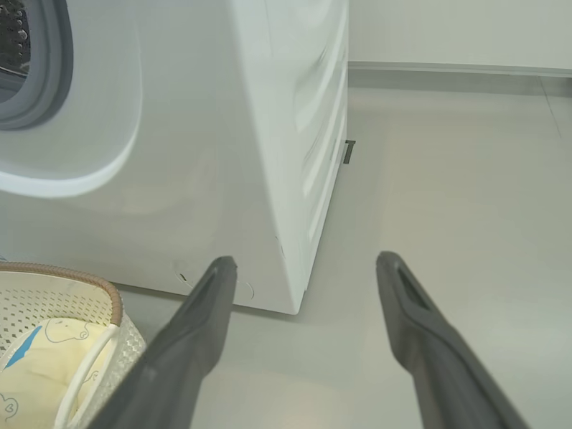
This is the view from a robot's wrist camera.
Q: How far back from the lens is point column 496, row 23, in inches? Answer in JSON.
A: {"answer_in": 27.4}
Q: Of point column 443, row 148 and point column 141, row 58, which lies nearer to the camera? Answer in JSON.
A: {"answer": "point column 141, row 58"}
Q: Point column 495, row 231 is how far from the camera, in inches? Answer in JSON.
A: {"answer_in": 21.9}
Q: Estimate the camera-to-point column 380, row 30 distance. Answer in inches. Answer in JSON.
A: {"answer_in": 29.9}
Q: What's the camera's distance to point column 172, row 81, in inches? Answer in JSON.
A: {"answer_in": 9.7}
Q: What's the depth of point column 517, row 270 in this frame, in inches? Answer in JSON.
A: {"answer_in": 19.8}
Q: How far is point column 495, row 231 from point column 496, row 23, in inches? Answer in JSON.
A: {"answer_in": 17.6}
